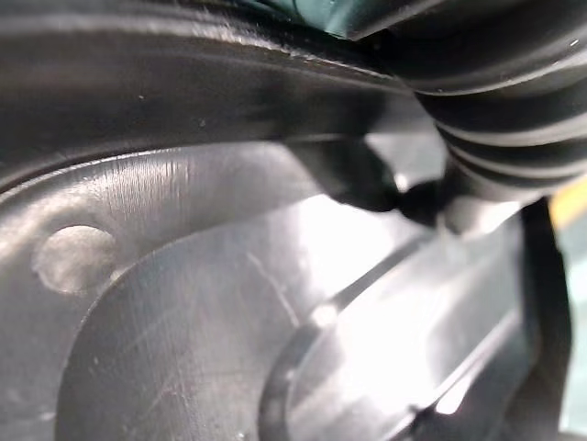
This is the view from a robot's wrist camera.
Comparing the point at (44, 302) and the point at (300, 422), the smaller distance from the camera belongs to the point at (44, 302).
The camera is separated from the point at (208, 371) by 0.089 m.
Measured point to point, the point at (220, 366) and the point at (211, 423) are 0.018 m apart.
From the look of it, the point at (181, 313) is 0.084 m from the camera.
Comparing the point at (220, 366) with the point at (263, 98), the object at greater depth is the point at (220, 366).
The distance between the lens and the point at (211, 423) is 0.090 m.
The Euclidean distance from the point at (300, 422) to the point at (208, 371) measures 0.046 m.
